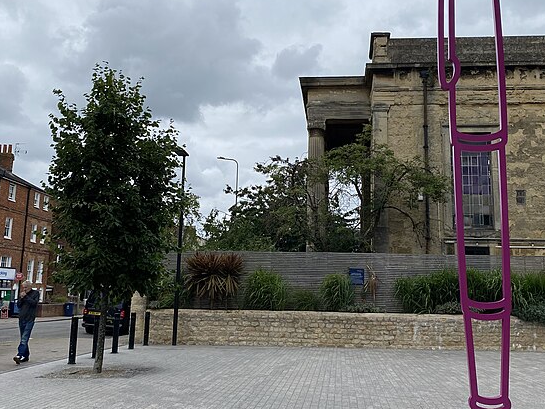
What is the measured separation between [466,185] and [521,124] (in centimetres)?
349

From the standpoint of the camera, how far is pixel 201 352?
1424 cm

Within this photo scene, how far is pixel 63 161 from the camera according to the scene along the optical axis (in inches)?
425

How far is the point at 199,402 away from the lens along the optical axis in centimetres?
792

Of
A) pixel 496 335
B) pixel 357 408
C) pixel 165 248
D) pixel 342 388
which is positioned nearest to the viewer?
pixel 357 408

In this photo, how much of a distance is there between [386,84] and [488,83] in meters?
4.21

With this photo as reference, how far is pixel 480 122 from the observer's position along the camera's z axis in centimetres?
2423

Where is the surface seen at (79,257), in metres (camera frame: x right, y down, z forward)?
(-3.44, 0.94, 10.63)

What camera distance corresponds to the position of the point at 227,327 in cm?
1582

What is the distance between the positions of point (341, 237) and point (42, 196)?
27180 mm

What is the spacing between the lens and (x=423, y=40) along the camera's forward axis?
26.0 m

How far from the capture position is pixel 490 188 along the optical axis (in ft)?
78.2

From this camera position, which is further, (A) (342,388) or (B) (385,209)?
(B) (385,209)

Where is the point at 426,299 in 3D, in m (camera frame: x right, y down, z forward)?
(4.10, 2.53, 15.69)

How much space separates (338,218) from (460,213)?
1835 cm

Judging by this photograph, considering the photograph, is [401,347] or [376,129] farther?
[376,129]

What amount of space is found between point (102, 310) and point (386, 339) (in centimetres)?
757

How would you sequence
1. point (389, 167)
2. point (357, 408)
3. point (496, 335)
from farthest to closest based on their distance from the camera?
point (389, 167) > point (496, 335) > point (357, 408)

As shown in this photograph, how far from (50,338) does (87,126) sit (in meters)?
11.7

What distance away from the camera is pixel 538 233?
23.1 meters

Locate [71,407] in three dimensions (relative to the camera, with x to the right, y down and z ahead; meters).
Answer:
(-2.52, 2.55, 7.54)

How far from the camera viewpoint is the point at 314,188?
24.1 meters

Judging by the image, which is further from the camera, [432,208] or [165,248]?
[432,208]
